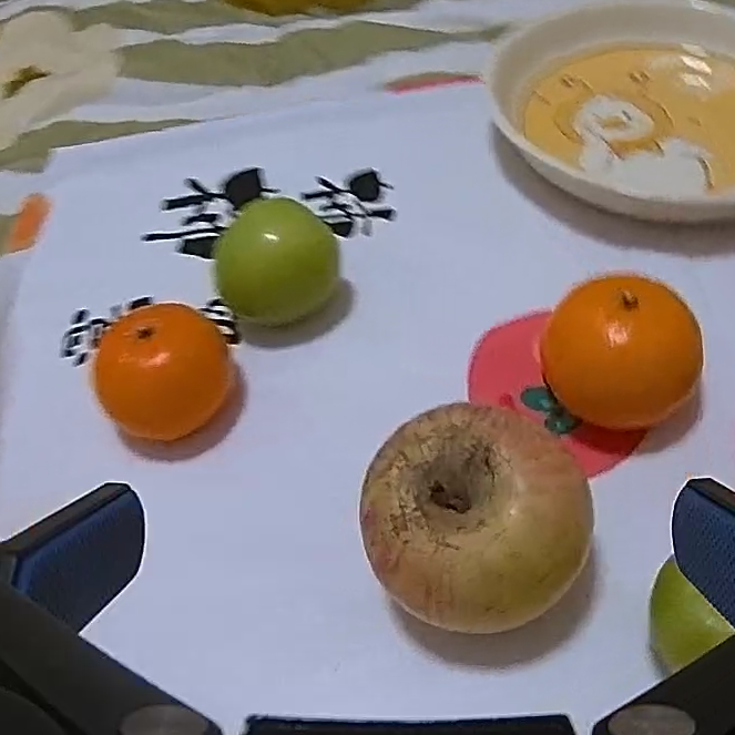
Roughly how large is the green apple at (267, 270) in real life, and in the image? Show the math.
Physical size ~ 5.4 cm
Edge pixels: (231, 307), (321, 218)
Size in the image = sqrt((321 - 231)**2 + (307 - 218)**2) = 127 px
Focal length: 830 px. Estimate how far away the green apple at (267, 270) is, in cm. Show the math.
Depth = focal length * physical size / size in the image = 830 * 5.4 / 127 = 35.3 cm
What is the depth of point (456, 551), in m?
0.227
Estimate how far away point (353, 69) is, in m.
0.854
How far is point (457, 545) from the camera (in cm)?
22.8
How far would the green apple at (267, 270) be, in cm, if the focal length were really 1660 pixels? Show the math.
Depth = focal length * physical size / size in the image = 1660 * 5.4 / 127 = 70.6 cm
